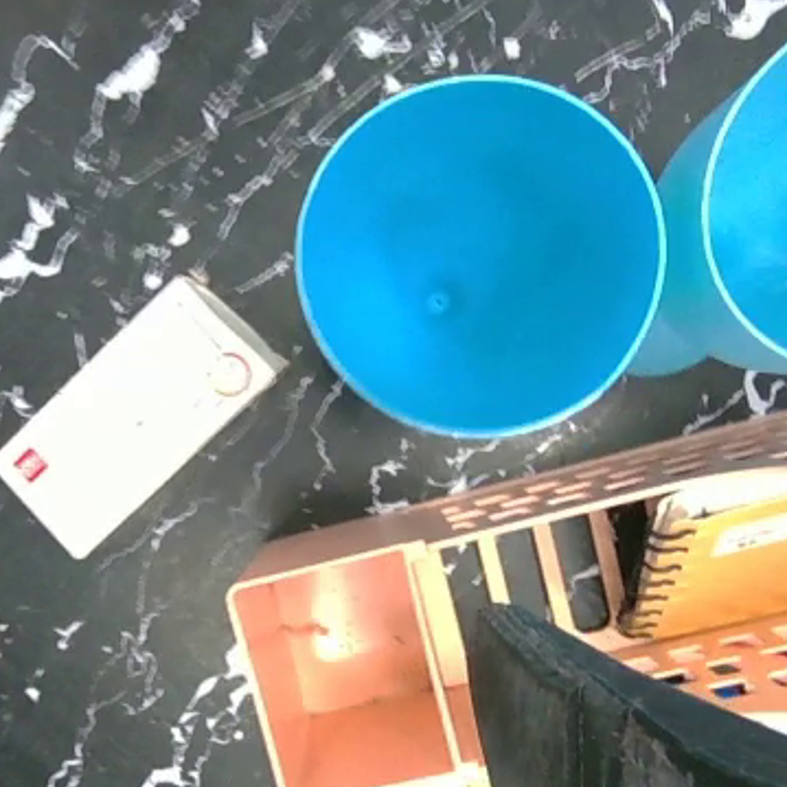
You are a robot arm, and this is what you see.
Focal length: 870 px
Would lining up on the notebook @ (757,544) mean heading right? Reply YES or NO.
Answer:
YES.
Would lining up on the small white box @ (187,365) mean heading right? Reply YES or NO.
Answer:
NO.
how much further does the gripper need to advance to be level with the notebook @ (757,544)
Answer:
0.097 m ahead.
